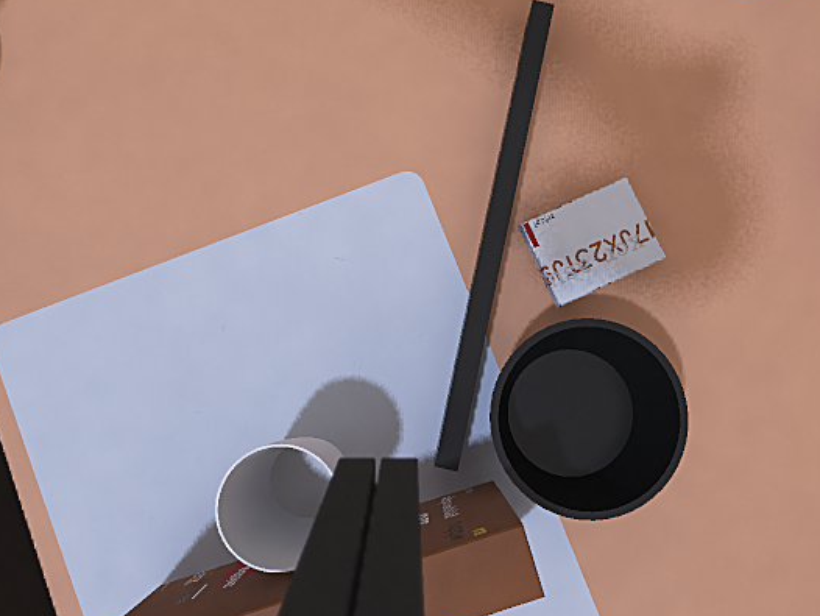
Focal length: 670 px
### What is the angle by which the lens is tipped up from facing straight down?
5°

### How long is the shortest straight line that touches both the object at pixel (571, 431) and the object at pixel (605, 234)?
0.02 m

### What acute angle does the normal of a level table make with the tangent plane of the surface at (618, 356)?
18°

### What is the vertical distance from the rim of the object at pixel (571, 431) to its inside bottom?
0.04 m

